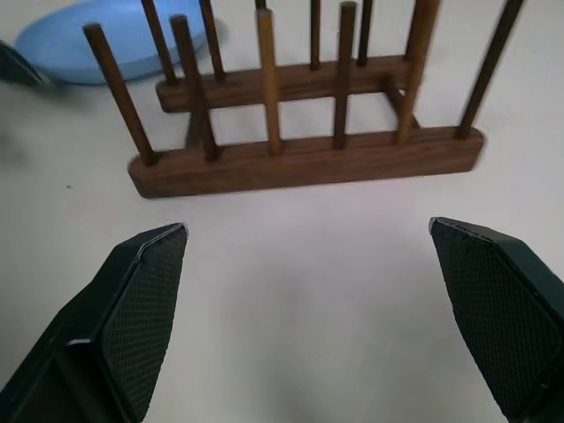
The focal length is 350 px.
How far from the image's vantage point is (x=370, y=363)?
0.448 feet

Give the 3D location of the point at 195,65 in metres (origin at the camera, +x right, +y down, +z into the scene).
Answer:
(-0.043, -0.072, 0.171)

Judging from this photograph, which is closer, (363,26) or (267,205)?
(267,205)

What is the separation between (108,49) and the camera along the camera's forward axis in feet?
0.556

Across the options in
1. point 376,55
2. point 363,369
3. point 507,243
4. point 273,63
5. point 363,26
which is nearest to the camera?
point 507,243

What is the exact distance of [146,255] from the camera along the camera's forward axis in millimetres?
74

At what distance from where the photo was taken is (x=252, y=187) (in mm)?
215

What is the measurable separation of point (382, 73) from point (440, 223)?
21.9cm

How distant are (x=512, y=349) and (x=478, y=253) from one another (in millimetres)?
21

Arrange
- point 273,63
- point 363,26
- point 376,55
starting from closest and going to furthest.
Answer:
point 273,63 → point 363,26 → point 376,55

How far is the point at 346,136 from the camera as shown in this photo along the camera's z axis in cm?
21.8

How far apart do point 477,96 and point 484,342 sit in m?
0.162

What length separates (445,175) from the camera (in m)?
0.215

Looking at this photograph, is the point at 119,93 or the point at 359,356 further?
the point at 119,93

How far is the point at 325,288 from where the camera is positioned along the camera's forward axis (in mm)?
165

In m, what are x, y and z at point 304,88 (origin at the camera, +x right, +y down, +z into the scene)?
(0.018, -0.099, 0.279)

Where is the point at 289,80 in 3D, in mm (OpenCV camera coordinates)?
(6, -103, 276)

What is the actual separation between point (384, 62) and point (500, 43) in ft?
0.394

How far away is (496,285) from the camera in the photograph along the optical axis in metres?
0.072

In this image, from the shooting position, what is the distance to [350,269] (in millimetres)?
169

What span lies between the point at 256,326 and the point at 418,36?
6.26 inches

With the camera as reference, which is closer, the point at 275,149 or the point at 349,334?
the point at 349,334

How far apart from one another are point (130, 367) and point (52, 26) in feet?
1.470
